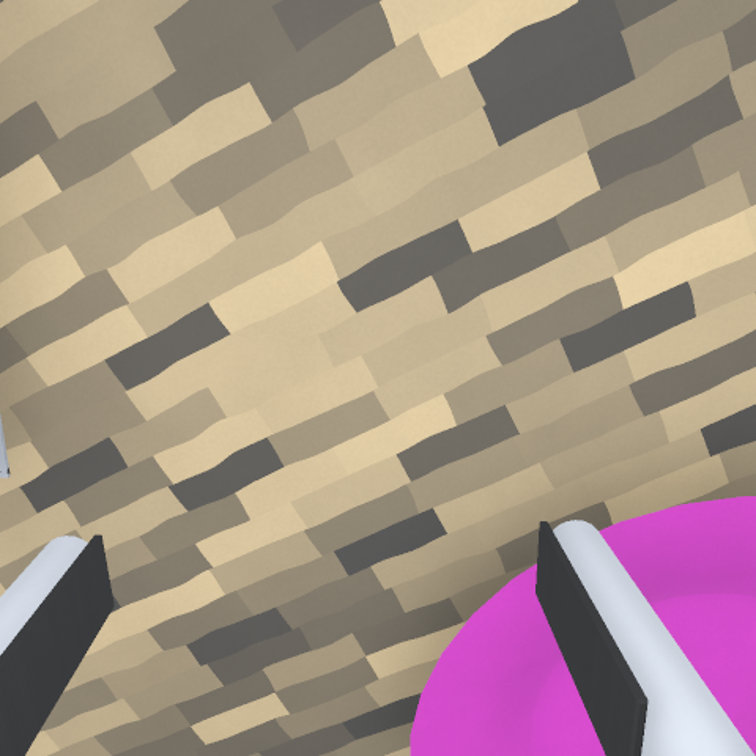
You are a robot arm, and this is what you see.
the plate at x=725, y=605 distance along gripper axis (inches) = 0.9
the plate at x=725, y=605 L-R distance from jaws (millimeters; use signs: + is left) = -98
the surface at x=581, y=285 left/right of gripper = right
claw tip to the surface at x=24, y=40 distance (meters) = 0.119
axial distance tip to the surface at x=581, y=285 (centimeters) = 2.6
